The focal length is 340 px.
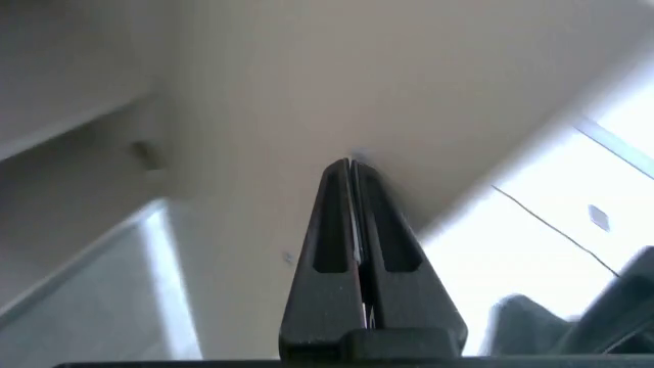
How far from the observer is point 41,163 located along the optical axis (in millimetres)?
632

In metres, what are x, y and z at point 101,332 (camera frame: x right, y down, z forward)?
(-0.425, 0.272, 0.611)

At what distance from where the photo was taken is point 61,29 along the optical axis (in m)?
0.46

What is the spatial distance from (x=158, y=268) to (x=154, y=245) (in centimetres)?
5.2

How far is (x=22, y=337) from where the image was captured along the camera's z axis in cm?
56.2

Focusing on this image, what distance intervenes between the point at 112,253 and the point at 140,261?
0.06m

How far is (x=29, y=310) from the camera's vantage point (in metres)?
0.59

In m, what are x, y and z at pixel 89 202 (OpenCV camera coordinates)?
(-0.464, 0.029, 0.635)

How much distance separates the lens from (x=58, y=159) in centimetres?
65.0

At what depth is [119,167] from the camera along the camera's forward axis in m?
0.69

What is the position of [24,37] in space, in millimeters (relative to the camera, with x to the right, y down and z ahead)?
(-403, -200, 431)

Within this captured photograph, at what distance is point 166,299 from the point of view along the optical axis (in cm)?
69.9

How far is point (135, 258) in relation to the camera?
0.71 m

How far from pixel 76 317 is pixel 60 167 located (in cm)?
29.2

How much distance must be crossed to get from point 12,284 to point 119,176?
249mm

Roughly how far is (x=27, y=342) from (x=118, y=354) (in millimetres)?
142

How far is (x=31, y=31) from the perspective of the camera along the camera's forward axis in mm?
438
